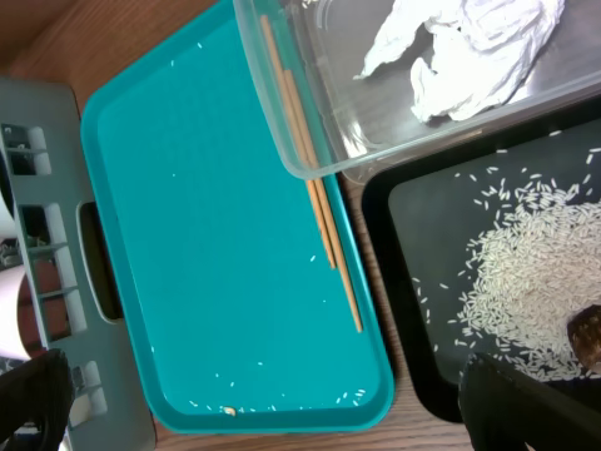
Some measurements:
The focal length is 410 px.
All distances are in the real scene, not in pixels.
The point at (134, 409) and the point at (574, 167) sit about 49.9 centimeters from each other.
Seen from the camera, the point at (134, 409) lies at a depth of 47.4 centimeters.
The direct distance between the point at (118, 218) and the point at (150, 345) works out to 16.0 centimeters.
